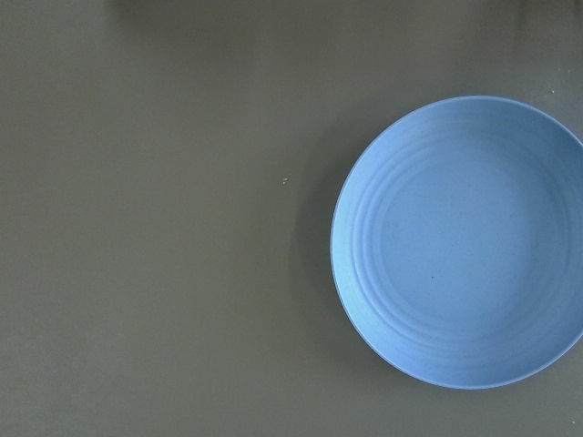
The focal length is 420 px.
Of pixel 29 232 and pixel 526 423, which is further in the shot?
pixel 526 423

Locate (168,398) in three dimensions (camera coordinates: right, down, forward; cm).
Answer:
(-10.0, 14.4, 34.4)

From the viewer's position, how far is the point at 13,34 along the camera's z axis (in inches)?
12.75

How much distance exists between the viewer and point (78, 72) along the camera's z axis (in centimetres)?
32.8

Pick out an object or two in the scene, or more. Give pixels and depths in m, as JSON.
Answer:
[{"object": "plate", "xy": [365, 228], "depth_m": 0.340}]

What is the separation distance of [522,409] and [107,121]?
1.372 feet

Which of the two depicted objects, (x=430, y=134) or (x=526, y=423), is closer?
(x=430, y=134)

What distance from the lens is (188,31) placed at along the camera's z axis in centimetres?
33.1

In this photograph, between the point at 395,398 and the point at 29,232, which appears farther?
the point at 395,398

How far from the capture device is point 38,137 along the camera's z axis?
1.078ft

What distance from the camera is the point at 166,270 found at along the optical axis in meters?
0.339

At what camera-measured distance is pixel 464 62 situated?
1.130 ft

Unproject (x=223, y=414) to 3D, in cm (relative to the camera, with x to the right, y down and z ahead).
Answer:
(-5.6, 15.9, 34.7)

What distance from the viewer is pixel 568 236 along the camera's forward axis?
347mm

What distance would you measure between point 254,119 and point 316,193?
77 mm

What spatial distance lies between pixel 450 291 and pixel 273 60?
236 mm

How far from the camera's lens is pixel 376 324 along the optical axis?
33.8 cm

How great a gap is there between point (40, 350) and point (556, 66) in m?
0.478
